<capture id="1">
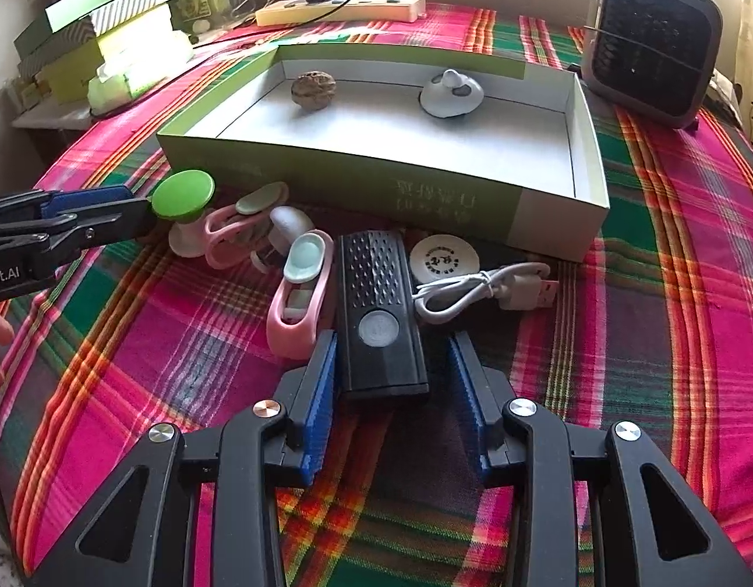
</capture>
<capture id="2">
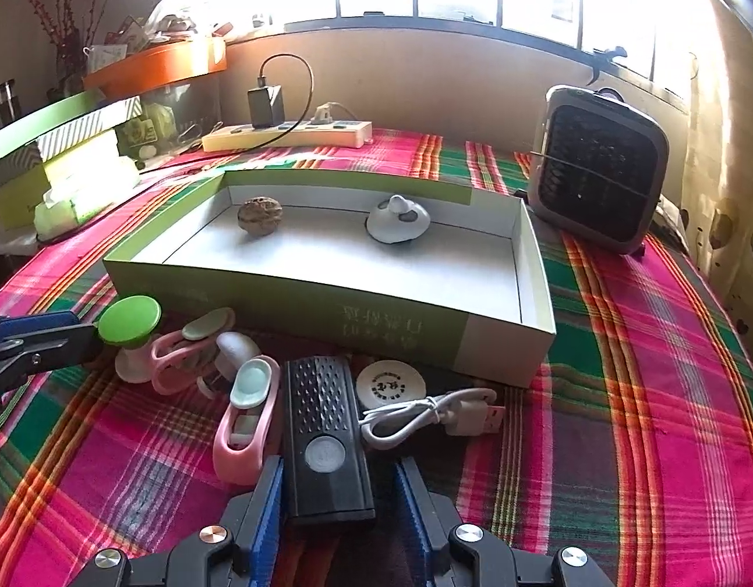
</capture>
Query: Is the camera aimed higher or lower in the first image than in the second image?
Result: lower
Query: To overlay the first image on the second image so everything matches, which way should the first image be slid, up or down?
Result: down
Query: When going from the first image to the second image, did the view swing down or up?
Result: up
